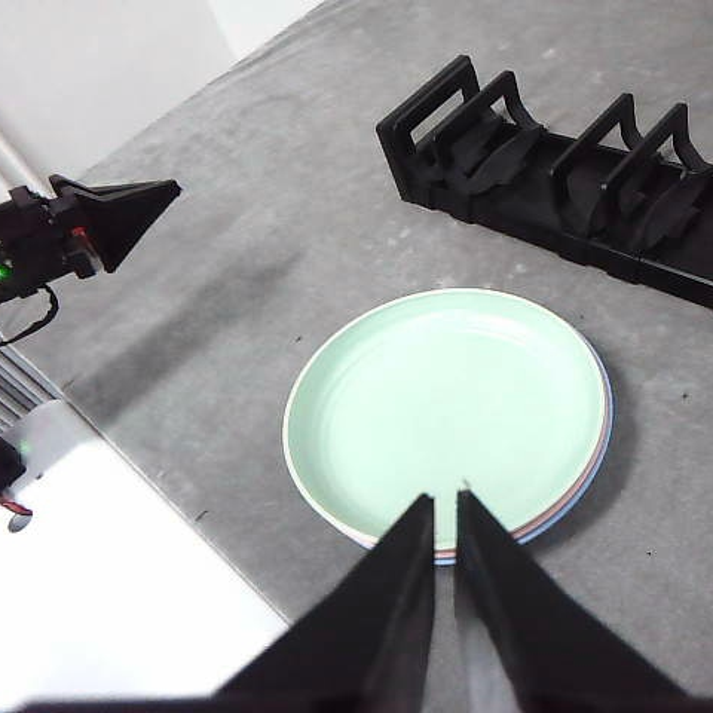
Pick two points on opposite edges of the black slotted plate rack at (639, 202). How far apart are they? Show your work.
Actual span ≈ 12.6 cm
Opposite edges: (613, 274), (676, 104)
Apparent span = √((676 - 613)² + (274 - 104)²) = 181 px
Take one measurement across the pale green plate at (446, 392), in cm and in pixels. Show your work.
Actual span ≈ 20.5 cm
Opposite edges: (289, 463), (608, 381)
Apparent span = √((608 - 289)² + (463 - 381)²) = 329 px
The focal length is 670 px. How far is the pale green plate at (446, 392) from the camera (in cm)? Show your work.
Depth = focal length × actual span / apparent span = 670 × 20.5 / 329 = 41.7 cm
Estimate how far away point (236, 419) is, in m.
0.507
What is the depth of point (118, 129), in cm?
152.8
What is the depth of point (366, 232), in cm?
61.3
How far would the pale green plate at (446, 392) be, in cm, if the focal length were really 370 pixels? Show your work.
Depth = focal length × actual span / apparent span = 370 × 20.5 / 329 = 23.1 cm
